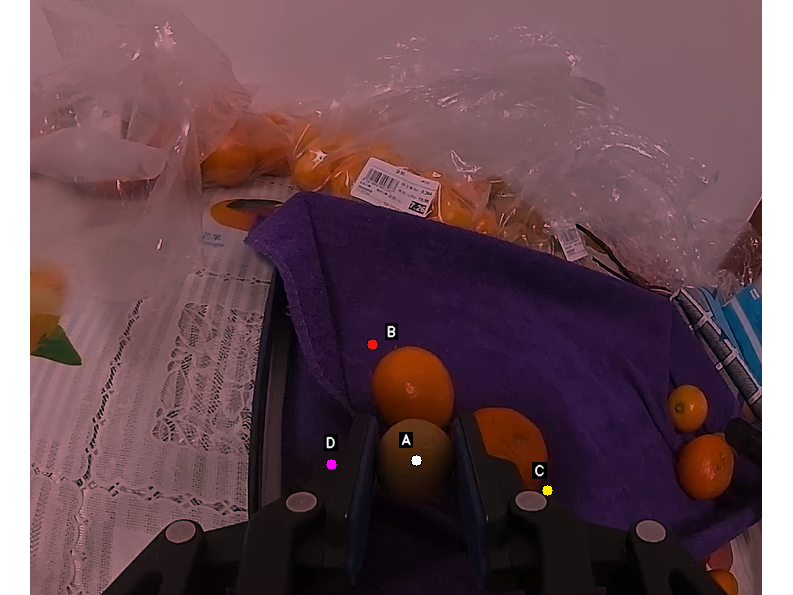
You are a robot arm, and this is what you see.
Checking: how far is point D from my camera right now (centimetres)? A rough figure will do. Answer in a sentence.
From the viewpoint of this photo, point D is 9 cm away.
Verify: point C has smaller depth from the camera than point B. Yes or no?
yes
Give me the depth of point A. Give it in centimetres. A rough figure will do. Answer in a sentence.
From the lens, point A is about 11 cm away.
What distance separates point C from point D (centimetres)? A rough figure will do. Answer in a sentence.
The distance separating point C and point D is roughly 11 cm.
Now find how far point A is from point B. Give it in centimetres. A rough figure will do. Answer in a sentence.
The real-world distance between point B and point A is approximately 9 cm.
